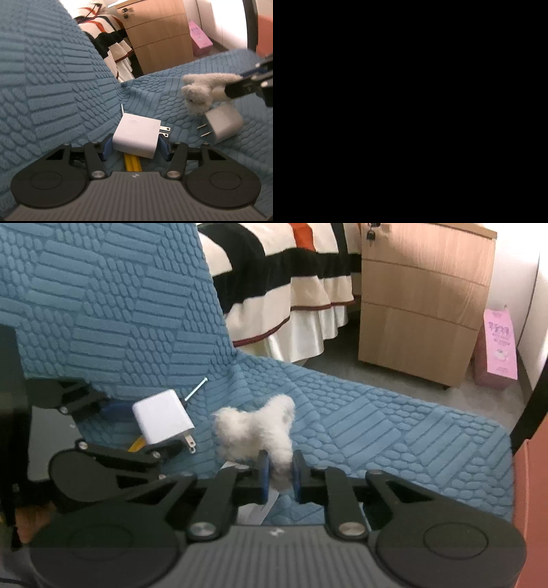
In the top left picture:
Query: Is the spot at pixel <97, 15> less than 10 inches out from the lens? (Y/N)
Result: N
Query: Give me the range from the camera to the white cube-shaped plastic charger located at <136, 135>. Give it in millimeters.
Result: 126 millimeters
